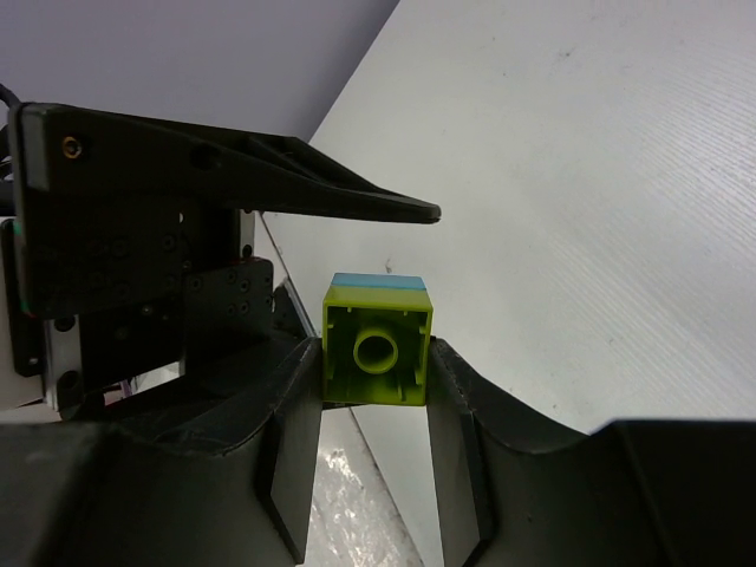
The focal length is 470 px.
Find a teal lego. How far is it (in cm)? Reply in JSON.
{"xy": [376, 281], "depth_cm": 15.3}
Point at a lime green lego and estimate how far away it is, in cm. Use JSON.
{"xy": [378, 343], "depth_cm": 14.3}
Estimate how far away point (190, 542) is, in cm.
5.3
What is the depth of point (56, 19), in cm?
51.4
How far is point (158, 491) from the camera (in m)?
0.04
